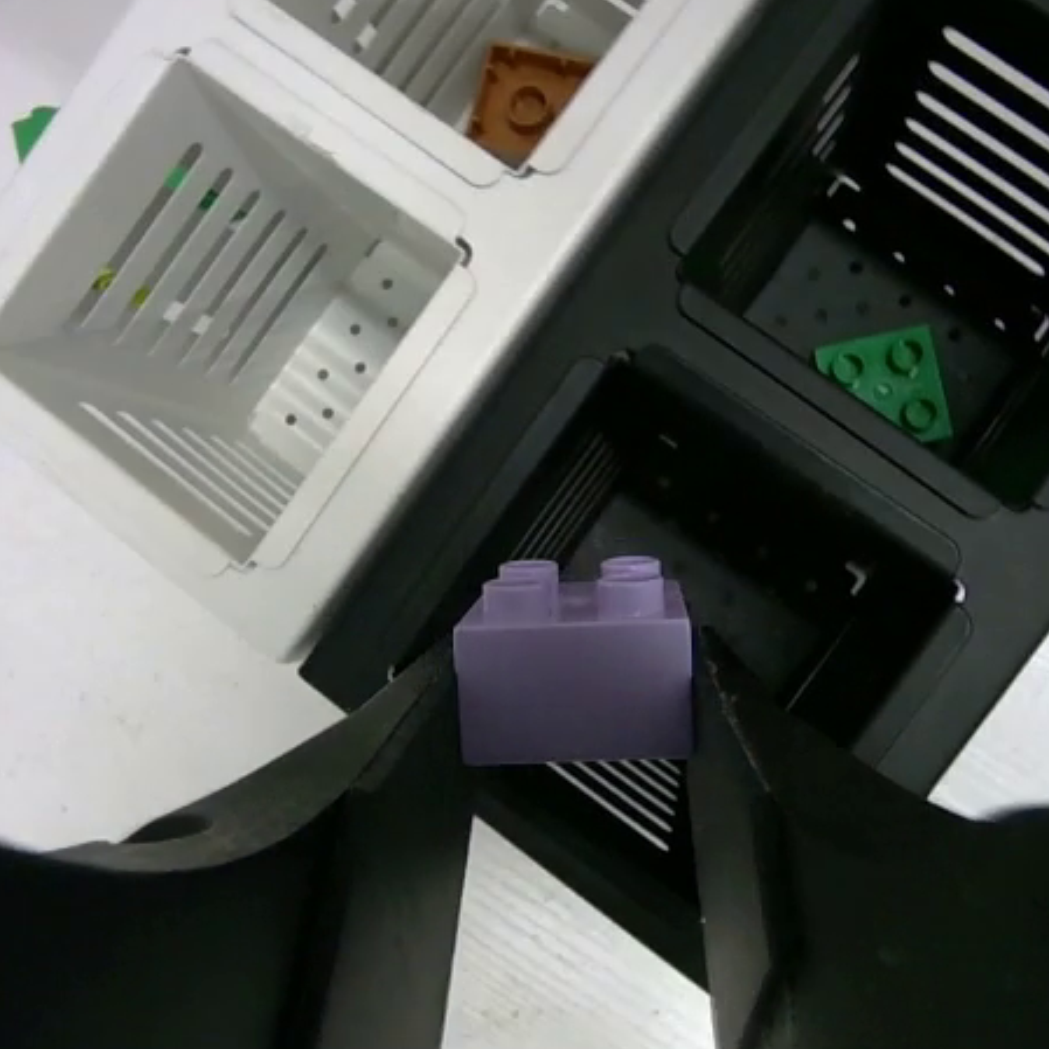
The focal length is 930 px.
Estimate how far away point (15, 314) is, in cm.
18.8
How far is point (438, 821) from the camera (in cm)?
10.7
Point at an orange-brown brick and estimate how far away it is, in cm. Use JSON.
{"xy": [522, 94], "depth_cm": 27.2}
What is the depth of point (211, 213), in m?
0.217
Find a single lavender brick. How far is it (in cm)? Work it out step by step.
Pixel: (573, 660)
Endpoints: (454, 664), (692, 658)
Apparent span = sqrt((692 - 454)^2 + (664 - 658)^2) = 238 px
True span ≈ 3.2 cm
Depth = focal length * true span / apparent span = 930 * 3.2 / 238 = 12.5 cm
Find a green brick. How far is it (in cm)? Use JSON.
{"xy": [893, 379], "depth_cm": 24.9}
